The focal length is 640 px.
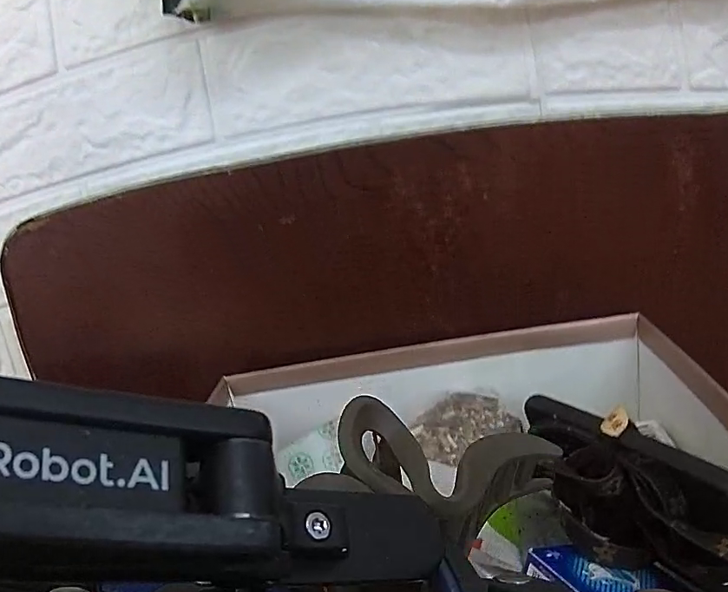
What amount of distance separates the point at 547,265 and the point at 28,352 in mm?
358

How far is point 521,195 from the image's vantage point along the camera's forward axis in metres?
0.371

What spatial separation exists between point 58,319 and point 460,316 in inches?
10.58

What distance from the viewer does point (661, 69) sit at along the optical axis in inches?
14.63

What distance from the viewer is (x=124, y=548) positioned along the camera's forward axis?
6.6 centimetres

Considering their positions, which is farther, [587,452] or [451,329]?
[451,329]

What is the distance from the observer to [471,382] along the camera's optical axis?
384 mm

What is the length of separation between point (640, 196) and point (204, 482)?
0.351 meters

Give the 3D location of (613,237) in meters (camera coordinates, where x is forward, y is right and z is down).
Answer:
(0.371, 0.149, -0.039)

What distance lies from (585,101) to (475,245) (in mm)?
119

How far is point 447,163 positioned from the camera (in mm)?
371

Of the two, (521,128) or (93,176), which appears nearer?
(521,128)

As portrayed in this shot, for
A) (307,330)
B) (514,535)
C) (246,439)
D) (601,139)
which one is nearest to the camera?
(246,439)

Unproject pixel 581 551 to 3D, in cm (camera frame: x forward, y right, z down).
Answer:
(24.4, 9.1, 10.4)

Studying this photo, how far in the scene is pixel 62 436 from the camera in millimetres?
67

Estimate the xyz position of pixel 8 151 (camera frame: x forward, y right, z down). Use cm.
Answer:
(40.3, -24.8, -11.0)

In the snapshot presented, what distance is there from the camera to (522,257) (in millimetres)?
379

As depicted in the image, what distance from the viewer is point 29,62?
1.271 ft

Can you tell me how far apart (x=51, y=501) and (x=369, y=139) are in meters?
0.351

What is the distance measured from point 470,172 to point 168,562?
328 millimetres

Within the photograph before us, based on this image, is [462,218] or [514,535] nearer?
[514,535]

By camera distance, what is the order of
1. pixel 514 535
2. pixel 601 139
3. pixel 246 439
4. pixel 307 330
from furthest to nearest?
1. pixel 307 330
2. pixel 601 139
3. pixel 514 535
4. pixel 246 439

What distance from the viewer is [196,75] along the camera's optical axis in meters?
0.389
